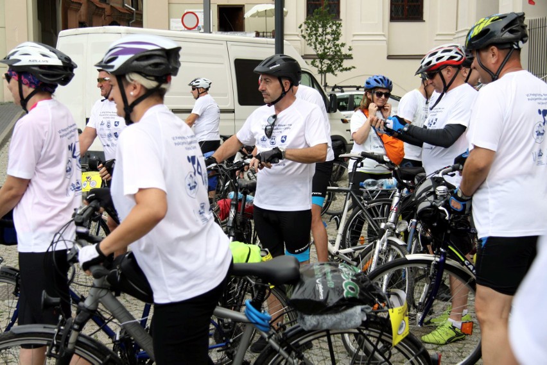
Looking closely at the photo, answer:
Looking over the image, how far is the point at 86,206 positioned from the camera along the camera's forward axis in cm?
286

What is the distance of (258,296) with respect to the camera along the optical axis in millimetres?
2934

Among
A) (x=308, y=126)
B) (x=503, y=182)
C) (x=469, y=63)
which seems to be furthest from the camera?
(x=469, y=63)

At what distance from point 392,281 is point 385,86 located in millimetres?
2716

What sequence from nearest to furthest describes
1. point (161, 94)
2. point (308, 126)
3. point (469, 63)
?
point (161, 94)
point (308, 126)
point (469, 63)

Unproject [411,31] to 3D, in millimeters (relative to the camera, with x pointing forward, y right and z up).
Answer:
(28719, 5994, 6595)

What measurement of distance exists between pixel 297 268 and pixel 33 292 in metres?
1.44

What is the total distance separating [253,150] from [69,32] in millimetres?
6147

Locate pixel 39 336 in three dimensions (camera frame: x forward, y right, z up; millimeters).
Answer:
(2912, -1033, -680)

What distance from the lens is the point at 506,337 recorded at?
3.29 meters

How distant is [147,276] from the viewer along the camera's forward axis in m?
2.60

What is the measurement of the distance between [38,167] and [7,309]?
1356mm

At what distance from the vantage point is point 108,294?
286 centimetres

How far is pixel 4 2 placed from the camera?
2247cm

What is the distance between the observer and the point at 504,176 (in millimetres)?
3273

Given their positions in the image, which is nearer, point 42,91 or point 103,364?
point 103,364

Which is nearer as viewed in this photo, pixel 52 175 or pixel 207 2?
pixel 52 175

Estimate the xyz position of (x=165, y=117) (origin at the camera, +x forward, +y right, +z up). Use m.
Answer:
(2.58, -0.42, 0.26)

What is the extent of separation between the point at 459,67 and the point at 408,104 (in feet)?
3.91

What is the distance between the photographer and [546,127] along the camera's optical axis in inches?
130

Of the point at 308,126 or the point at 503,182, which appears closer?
the point at 503,182

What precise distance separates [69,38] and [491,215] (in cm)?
809

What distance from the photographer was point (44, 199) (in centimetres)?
337
